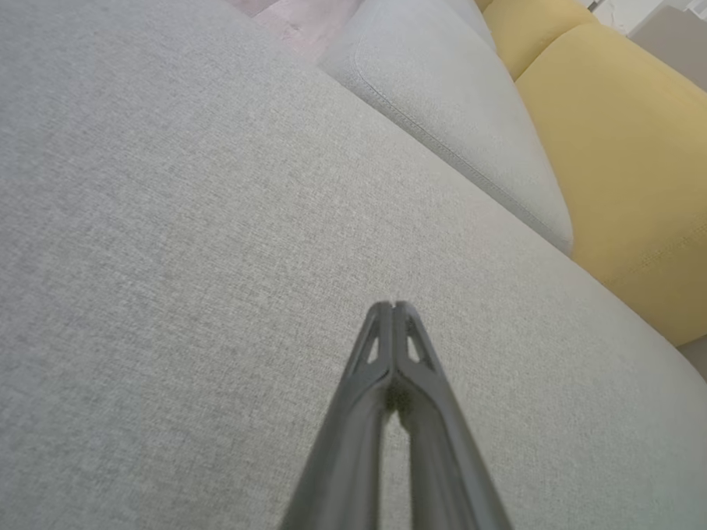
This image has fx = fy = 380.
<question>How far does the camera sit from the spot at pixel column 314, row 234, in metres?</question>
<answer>0.233 metres</answer>
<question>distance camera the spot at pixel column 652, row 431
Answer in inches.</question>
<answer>12.7 inches</answer>
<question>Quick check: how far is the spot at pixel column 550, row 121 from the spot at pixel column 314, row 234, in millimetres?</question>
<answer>1118 millimetres</answer>
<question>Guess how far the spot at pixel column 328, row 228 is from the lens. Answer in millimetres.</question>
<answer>242 millimetres</answer>
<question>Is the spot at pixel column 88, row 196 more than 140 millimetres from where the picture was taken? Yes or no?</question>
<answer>Yes</answer>
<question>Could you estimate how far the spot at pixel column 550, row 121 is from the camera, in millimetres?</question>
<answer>1081 millimetres</answer>
